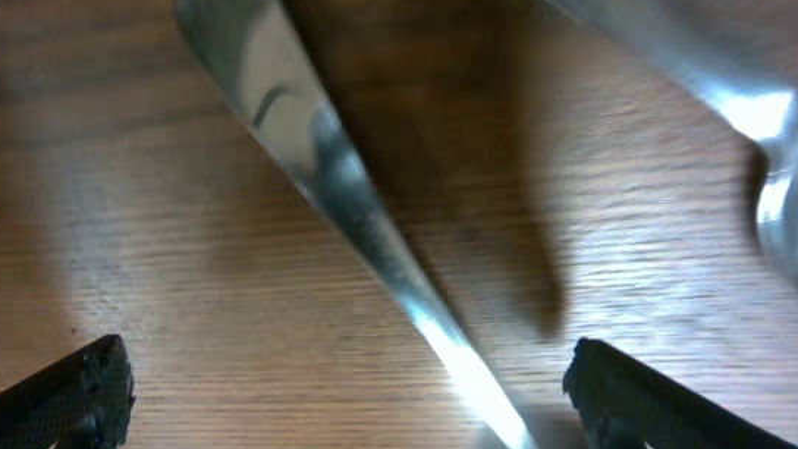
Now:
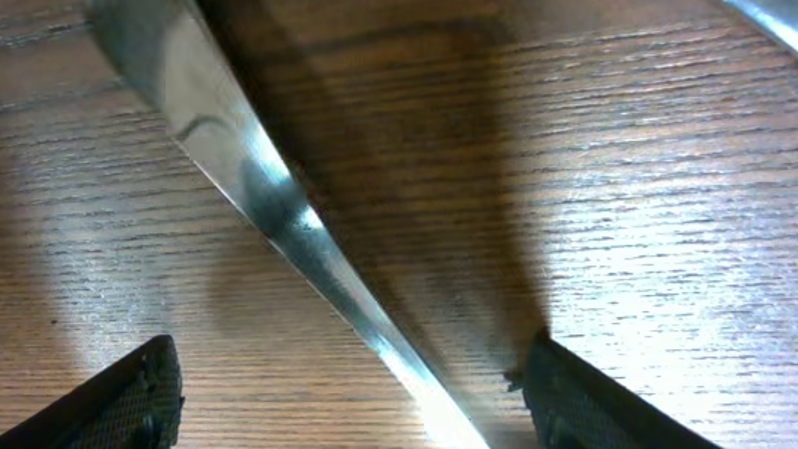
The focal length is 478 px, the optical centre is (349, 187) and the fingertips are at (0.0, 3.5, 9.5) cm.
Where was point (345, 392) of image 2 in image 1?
[340, 394]
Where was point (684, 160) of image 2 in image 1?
[632, 190]
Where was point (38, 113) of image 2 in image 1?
[70, 145]
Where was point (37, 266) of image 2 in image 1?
[59, 280]
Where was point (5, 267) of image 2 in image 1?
[30, 281]
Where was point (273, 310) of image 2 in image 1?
[275, 320]
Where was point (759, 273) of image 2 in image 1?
[699, 287]
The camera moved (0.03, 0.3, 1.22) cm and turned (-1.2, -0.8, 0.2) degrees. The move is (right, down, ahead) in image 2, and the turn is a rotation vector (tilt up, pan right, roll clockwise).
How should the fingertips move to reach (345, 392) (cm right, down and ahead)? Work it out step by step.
Same point in image 1: (340, 394)
Lens distortion: small, but there's too little parallax to triangulate reliably
Depth by eye ≈ 10.6 cm
Right of the camera = (x − centre x) × depth ÷ focal length = (345 − 349) × 10.6 ÷ 478 = -0.1 cm
Down from the camera = (y − centre y) × depth ÷ focal length = (392 − 187) × 10.6 ÷ 478 = 4.5 cm
From the fingertips = (right, down, depth) − fingertips = (-0.1, 4.5, 10.6) − (0.0, 3.5, 9.5) = (-0.1, 1.0, 1.1) cm
Between the fingers? maybe
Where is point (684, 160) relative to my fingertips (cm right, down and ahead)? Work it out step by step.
Same point in image 1: (632, 190)
Lens distortion: small
With the camera's turn undone = (632, 190) rotated by (1.2, 0.8, -0.2) degrees = (641, 179)
Disparity in x = 641 − 684 = -43 px
Pixels from centre = 641 − 349 = 292 px
Depth = (focal length × move right − pixels from centre × move ahead) ÷ disparity = (478 × 0.03 − 292 × 1.22) ÷ (-43) = (14.34 − 356.24) ÷ (-43) = -341.9 ÷ (-43) = 8.0 cm
Right of the camera = (x − centre x) × depth ÷ focal length = (684 − 349) × 8.0 ÷ 478 = 5.6 cm
Down from the camera = (y − centre y) × depth ÷ focal length = (160 − 187) × 8.0 ÷ 478 = -0.5 cm
From the fingertips = (right, down, depth) − fingertips = (5.6, -0.5, 8.0) − (0.0, 3.5, 9.5) = (5.6, -4.0, -1.5) cm
Between the fingers? no
